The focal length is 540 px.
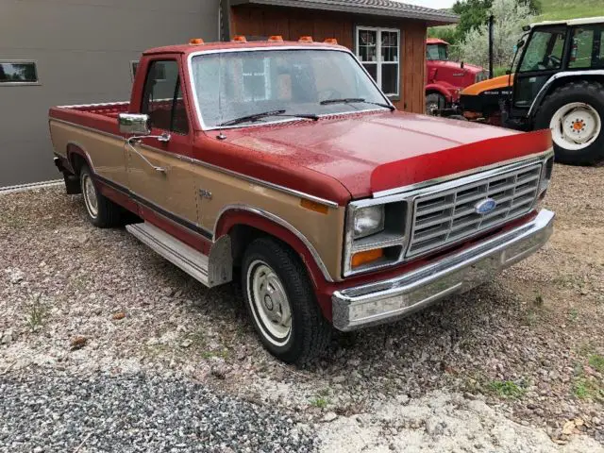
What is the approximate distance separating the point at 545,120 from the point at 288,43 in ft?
20.7

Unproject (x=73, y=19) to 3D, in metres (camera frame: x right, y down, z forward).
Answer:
(-3.47, -3.14, 8.17)

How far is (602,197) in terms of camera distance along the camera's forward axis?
7.02 meters

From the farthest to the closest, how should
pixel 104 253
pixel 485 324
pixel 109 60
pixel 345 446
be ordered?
1. pixel 109 60
2. pixel 104 253
3. pixel 485 324
4. pixel 345 446

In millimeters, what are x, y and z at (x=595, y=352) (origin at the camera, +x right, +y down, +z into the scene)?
(1874, 806, 3449)

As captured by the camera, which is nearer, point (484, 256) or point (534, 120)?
point (484, 256)

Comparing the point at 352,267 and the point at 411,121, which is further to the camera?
the point at 411,121

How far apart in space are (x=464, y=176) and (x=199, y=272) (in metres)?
1.93

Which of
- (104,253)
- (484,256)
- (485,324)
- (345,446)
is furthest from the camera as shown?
(104,253)

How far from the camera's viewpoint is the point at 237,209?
3408mm

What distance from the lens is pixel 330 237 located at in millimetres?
2730

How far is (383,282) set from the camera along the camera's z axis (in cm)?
286

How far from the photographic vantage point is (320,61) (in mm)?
4504

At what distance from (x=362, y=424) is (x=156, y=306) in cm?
212

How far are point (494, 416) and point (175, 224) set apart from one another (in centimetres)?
270

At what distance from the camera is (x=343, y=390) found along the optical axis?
3188mm

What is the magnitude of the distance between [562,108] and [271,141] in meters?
7.29

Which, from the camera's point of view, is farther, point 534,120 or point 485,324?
point 534,120

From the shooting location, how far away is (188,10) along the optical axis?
9180mm

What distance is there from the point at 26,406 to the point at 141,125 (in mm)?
2024

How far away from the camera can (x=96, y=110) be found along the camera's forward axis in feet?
21.8

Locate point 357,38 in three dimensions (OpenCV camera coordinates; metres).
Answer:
(1.16, -3.96, 11.34)

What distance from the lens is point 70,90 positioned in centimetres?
834
